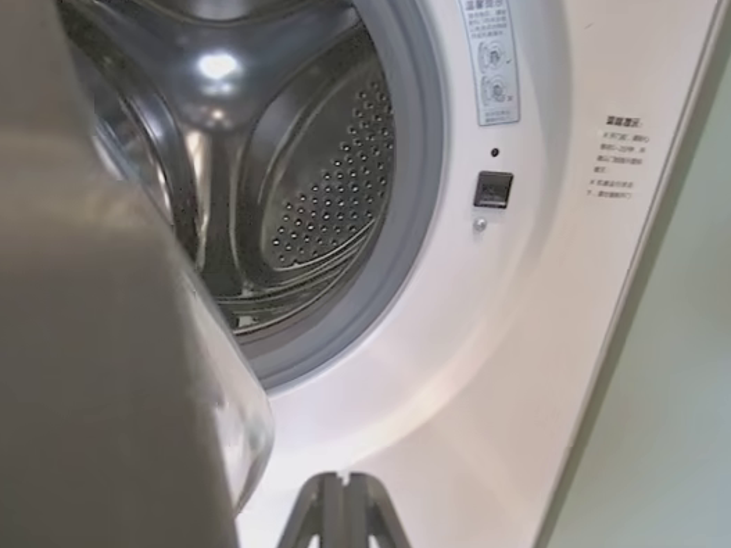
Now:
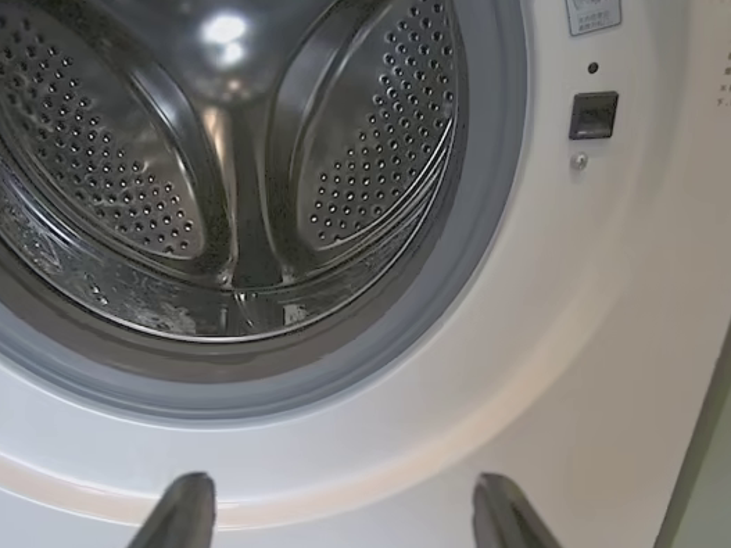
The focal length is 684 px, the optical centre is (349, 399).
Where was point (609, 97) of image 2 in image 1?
[506, 177]
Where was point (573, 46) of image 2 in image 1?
[480, 133]
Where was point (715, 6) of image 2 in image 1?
[590, 118]
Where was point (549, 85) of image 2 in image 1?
[460, 160]
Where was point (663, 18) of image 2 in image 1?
[551, 123]
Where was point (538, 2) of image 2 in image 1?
[456, 96]
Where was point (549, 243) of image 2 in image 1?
[453, 286]
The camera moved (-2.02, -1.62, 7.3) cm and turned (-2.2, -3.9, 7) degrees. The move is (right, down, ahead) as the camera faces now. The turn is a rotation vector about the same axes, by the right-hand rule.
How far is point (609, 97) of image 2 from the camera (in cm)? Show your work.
In image 1: (506, 177)
Lens distortion: small
Corrected for the turn = (506, 177) rotated by (2.2, 3.9, -7) degrees = (527, 123)
Disparity in x = 527 - 609 = -82 px
Pixels from centre = 527 - 349 = 178 px
Depth = (focal length × move right - pixels from centre × move ahead) / disparity = (684 × (-2.02) - 178 × 7.3) / (-82) = (-1381.68 - 1299.4) / (-82) = -2681.08 / (-82) = 32.7 cm
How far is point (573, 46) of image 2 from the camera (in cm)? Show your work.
In image 1: (480, 133)
Lens distortion: small
Corrected for the turn = (480, 133) rotated by (2.2, 3.9, -7) degrees = (495, 81)
Disparity in x = 495 - 573 = -78 px
Pixels from centre = 495 - 349 = 146 px
Depth = (focal length × move right - pixels from centre × move ahead) / disparity = (684 × (-2.02) - 146 × 7.3) / (-78) = (-1381.68 - 1065.8) / (-78) = -2447.48 / (-78) = 31.4 cm
